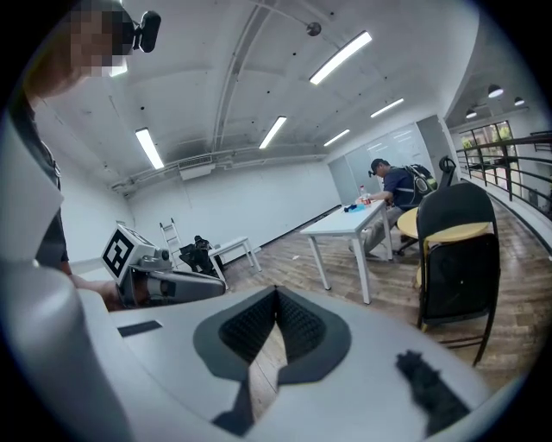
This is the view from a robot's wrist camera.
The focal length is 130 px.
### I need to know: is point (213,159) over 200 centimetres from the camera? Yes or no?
yes

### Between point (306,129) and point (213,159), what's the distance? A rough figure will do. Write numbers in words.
three hundred seventy-five centimetres

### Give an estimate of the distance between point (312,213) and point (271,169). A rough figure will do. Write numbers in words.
two hundred forty-seven centimetres

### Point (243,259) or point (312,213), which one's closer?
point (243,259)

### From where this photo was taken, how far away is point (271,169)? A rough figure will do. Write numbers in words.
four hundred seventy-one centimetres

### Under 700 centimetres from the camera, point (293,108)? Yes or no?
yes

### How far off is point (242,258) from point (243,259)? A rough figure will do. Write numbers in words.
thirteen centimetres

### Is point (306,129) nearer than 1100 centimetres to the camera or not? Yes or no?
yes

